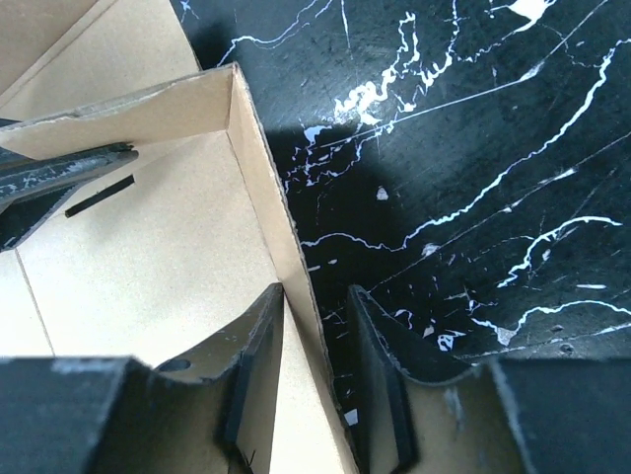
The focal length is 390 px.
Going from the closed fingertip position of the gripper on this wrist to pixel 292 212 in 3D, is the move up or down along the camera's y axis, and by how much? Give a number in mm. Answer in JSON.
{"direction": "up", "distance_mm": 31}

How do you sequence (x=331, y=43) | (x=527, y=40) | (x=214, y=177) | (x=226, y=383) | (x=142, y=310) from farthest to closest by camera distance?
(x=142, y=310), (x=214, y=177), (x=331, y=43), (x=527, y=40), (x=226, y=383)

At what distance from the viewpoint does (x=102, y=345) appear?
0.203 metres

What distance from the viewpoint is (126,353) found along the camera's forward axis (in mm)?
199

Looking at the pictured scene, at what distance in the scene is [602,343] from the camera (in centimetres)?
12.4

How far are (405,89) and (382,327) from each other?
0.086m

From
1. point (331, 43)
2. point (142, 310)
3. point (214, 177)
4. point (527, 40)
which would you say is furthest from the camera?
point (142, 310)

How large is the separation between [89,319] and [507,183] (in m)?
0.208

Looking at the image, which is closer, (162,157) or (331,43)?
(331,43)

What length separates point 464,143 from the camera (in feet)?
0.430

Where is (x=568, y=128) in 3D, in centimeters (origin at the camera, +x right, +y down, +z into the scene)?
(7.7, -3.5, 11.9)

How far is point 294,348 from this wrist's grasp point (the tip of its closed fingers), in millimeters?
31

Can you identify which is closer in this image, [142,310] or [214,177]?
[214,177]

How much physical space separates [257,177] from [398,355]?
3.21 inches

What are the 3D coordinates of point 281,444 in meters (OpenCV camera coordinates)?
(-0.017, 0.092, 0.174)

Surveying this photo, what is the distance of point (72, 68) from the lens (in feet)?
0.593

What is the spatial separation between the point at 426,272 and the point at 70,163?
12.1cm

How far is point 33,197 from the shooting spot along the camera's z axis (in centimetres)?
13.3

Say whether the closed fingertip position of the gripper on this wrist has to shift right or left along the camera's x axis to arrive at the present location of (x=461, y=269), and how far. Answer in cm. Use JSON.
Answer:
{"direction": "right", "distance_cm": 5.3}

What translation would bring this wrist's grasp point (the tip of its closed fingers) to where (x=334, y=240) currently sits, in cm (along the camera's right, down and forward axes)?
(0.8, -2.0, 0.6)

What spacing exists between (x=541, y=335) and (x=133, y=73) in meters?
0.196

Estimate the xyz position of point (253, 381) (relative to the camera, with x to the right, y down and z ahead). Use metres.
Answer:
(-0.013, 0.027, 0.074)

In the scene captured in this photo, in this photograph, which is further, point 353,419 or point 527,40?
point 353,419

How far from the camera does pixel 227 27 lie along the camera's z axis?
6.27 inches

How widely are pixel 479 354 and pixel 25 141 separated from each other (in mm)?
152

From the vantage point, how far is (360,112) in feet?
0.470

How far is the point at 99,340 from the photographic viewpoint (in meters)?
0.203
